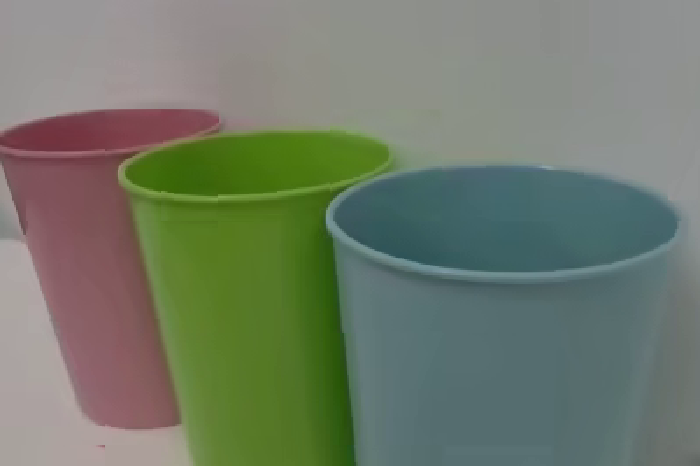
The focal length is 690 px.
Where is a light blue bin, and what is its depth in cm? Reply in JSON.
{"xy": [497, 403], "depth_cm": 28.8}
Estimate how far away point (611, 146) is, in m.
0.382
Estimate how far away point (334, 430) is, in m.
0.436
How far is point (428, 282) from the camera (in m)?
0.266
